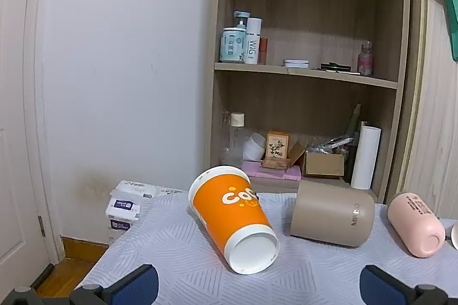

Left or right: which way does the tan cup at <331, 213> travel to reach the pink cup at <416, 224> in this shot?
right
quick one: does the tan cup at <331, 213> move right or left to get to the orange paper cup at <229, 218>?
left
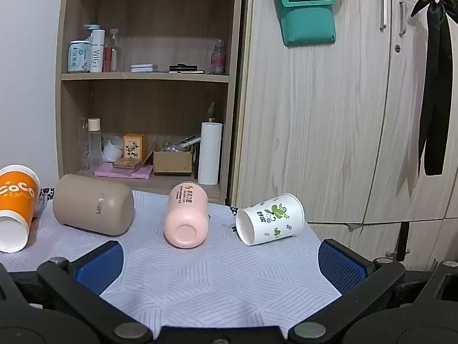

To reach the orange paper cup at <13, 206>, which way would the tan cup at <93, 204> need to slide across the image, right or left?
left
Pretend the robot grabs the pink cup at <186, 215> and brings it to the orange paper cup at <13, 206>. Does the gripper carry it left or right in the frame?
left
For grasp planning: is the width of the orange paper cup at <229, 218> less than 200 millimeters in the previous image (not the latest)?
yes
